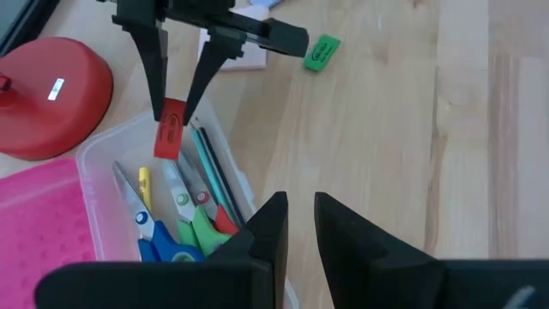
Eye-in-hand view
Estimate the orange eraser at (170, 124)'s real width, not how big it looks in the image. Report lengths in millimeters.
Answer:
20 mm
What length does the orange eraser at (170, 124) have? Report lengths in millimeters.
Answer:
50 mm
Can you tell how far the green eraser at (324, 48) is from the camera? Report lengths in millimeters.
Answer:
291 mm
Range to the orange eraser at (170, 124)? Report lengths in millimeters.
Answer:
227 mm
